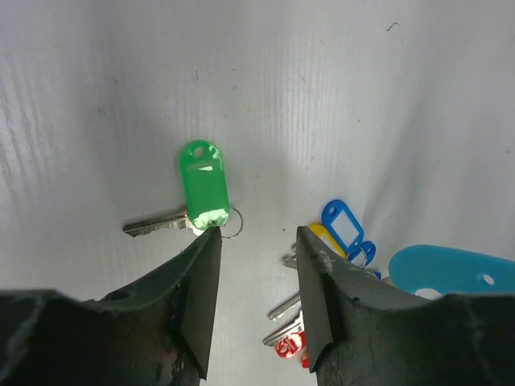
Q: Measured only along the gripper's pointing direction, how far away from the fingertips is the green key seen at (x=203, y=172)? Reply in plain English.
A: In the pointing direction, the distance still to close between the jaws and the green key seen at (x=203, y=172) is 2.7 cm.
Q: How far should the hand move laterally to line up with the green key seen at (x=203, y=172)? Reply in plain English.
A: The off-center distance of the green key seen at (x=203, y=172) from the gripper centerline is 2.7 cm left.
